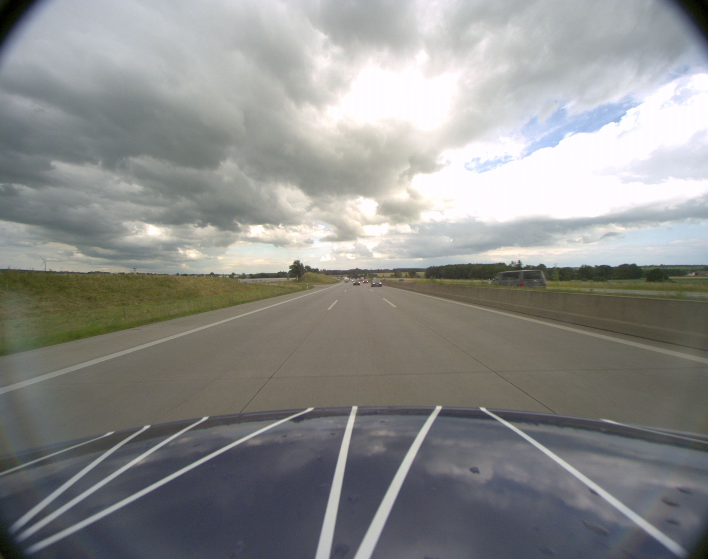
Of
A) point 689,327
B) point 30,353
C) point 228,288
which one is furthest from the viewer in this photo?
point 228,288

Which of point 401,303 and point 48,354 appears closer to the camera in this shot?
point 48,354

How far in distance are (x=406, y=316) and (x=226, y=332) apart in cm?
679

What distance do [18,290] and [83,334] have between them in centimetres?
2669

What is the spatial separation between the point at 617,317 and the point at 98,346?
13882 millimetres

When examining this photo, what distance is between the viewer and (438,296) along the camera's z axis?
19749 millimetres

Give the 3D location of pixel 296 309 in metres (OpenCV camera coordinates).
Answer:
(-3.34, 1.57, 14.18)

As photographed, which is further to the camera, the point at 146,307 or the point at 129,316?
the point at 146,307

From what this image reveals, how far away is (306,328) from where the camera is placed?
8.59m

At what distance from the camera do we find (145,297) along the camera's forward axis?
33.0 meters

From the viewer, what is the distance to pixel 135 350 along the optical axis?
252 inches

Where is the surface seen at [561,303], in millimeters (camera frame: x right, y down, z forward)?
(6562, 684, 7908)

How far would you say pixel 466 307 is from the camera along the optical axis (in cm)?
1288

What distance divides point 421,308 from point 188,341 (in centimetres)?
1018

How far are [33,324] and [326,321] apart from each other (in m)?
23.6

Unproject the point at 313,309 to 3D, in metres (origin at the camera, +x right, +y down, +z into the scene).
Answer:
(-2.31, 1.54, 13.83)

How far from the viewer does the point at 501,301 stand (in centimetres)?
1122

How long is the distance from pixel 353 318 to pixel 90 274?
41818 millimetres

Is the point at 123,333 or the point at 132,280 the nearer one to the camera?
the point at 123,333

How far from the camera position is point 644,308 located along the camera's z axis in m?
5.66

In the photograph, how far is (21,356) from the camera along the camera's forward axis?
6075 mm

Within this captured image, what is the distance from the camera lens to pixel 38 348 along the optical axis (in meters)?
6.66

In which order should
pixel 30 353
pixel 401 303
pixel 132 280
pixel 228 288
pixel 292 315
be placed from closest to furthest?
1. pixel 30 353
2. pixel 292 315
3. pixel 401 303
4. pixel 132 280
5. pixel 228 288
